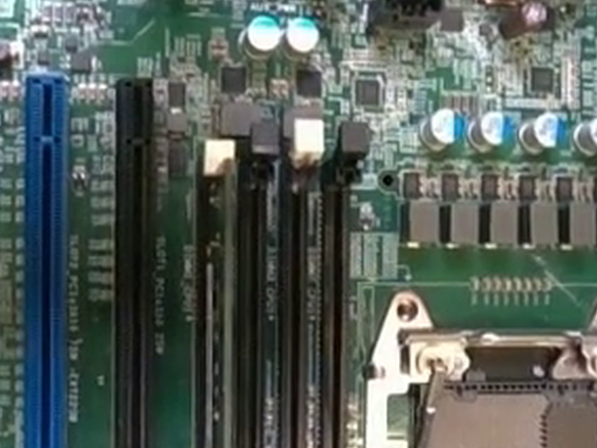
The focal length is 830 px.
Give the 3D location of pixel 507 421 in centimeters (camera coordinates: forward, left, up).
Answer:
(21.1, -5.2, -5.0)

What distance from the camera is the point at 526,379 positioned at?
0.214 m

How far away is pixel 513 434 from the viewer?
0.211 m

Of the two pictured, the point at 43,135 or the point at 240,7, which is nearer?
the point at 43,135

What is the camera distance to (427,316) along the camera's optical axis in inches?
8.27

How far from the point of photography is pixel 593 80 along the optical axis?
22.6 centimetres

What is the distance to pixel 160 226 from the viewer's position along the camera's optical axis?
0.197 metres

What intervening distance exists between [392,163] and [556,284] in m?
0.053

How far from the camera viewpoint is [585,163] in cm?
22.3

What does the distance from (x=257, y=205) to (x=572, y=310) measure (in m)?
0.087

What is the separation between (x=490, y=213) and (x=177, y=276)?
0.078 metres

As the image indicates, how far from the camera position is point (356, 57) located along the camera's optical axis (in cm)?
21.1

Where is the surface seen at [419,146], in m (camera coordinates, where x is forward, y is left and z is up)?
(0.213, -0.029, 0.019)

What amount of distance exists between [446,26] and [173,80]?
0.231 ft

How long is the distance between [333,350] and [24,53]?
0.102 m

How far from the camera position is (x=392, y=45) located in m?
0.214

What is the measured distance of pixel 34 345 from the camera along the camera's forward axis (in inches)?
7.02

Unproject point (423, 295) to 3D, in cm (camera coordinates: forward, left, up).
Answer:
(21.1, -3.1, -1.8)

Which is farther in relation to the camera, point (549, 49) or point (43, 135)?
point (549, 49)

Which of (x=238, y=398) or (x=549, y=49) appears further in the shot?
(x=549, y=49)

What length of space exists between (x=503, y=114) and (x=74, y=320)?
119 millimetres
